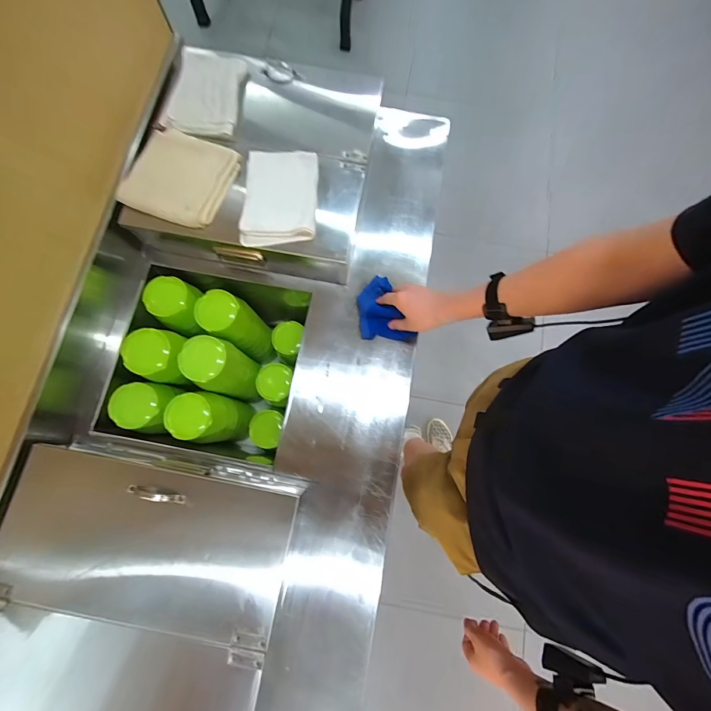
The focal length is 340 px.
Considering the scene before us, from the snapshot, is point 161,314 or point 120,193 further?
point 161,314

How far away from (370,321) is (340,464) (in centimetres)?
28.8

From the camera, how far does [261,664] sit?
0.50 m

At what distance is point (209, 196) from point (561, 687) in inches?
36.60

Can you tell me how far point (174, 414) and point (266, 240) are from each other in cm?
38.6

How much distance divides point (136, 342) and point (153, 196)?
0.897 ft

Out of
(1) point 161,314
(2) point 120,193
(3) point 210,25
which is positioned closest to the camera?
(2) point 120,193

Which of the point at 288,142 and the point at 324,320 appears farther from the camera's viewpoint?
the point at 288,142

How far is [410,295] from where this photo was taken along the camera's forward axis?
625 mm

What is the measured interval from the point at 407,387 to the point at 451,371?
2.467 ft

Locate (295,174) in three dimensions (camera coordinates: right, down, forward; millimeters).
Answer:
(-117, -355, 671)

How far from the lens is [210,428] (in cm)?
68.3

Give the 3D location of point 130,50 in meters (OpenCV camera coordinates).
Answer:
(-0.499, -0.674, 0.757)

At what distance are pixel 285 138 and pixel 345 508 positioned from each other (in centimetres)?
210.4

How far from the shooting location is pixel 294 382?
704 mm

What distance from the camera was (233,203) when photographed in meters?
0.72

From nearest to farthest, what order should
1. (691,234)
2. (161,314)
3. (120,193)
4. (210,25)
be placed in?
(691,234)
(120,193)
(161,314)
(210,25)

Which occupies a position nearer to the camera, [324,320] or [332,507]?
[332,507]

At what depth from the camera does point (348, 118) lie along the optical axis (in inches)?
82.72

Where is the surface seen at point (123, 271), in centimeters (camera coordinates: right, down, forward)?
(-53.0, -19.2, 78.2)

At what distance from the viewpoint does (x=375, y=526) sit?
63.1cm

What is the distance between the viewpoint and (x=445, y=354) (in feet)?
4.53

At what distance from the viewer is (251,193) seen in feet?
2.24
